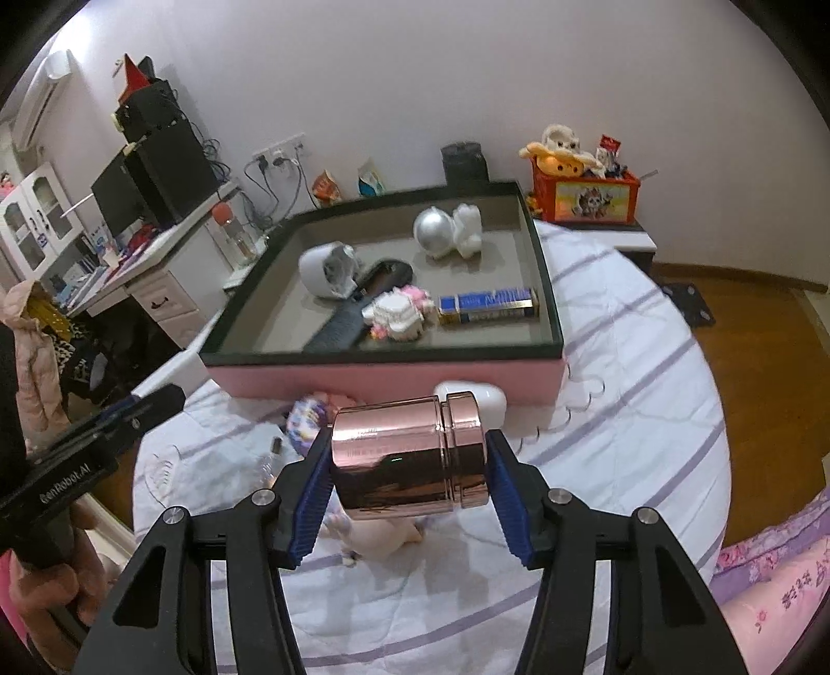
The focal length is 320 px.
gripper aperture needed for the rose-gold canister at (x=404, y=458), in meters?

It measures about 0.051 meters.

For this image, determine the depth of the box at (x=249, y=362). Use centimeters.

It's 21.6 centimeters away.

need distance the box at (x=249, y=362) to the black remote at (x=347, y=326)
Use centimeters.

Around 8.6 centimeters.

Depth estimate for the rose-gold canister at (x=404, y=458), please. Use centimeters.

About 9.8 centimeters.

